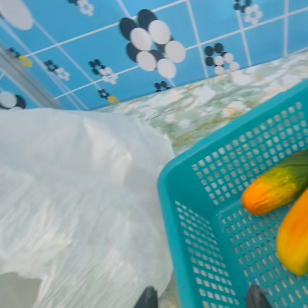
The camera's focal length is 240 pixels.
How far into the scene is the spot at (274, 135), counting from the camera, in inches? Looks like 12.1 inches.
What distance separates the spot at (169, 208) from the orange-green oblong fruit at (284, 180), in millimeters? Looks like 148 millimeters.
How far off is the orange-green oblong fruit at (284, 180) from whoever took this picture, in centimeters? It's about 28.3 centimeters away.
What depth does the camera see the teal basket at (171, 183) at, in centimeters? It's roughly 31.9 centimeters from the lens.
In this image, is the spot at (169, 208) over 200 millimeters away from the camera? yes
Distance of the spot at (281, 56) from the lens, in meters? Maybe 0.526 meters.
